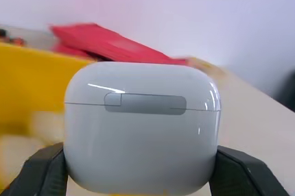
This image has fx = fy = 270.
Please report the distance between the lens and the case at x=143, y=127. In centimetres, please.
I'd say 8.5 cm.
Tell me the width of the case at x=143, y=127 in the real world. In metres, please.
roughly 0.049 m
